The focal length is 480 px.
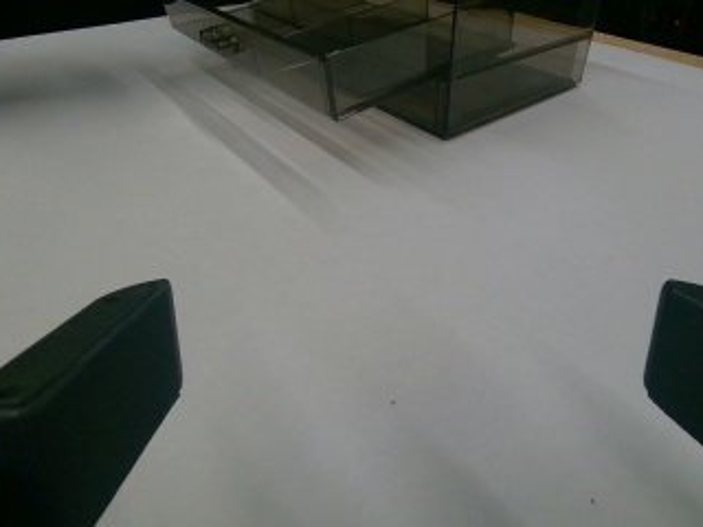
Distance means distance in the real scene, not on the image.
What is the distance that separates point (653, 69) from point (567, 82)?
0.101m

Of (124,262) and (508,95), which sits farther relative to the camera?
(508,95)

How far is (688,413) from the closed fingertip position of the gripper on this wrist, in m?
0.059

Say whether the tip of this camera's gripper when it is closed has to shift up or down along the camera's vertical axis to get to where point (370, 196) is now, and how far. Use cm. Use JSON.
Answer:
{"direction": "up", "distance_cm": 4.0}

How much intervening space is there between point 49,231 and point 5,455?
0.205 m

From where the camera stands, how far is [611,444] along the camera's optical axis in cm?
13.1

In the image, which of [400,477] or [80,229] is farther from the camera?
[80,229]

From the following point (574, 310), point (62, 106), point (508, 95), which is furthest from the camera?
point (62, 106)

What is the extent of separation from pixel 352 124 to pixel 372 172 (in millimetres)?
64

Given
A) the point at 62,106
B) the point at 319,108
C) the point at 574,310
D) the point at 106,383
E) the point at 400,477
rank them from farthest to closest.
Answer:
the point at 62,106
the point at 319,108
the point at 574,310
the point at 400,477
the point at 106,383

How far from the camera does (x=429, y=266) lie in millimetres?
194

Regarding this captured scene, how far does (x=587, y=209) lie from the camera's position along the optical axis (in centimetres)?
22.0

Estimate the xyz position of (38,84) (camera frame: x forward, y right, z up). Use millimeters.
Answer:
(380, -244, 140)

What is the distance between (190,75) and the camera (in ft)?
1.264

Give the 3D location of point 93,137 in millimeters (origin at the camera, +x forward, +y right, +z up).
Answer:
(301, -160, 78)

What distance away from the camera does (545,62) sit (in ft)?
0.985

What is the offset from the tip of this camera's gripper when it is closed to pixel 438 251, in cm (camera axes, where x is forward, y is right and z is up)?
(8.9, 2.3, 1.2)

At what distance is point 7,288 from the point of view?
194 mm

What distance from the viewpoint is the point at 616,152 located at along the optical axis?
263mm

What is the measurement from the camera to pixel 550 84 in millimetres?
315

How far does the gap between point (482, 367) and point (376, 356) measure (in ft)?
0.114

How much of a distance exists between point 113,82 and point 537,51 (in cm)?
31.3

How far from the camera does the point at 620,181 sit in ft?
0.785

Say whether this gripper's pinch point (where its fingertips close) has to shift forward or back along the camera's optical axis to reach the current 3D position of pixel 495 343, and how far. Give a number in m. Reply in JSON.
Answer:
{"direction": "forward", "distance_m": 0.049}

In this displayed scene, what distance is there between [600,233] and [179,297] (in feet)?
0.587

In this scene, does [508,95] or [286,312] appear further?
[508,95]

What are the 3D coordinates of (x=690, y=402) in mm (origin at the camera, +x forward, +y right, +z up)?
(79, 58, -24)
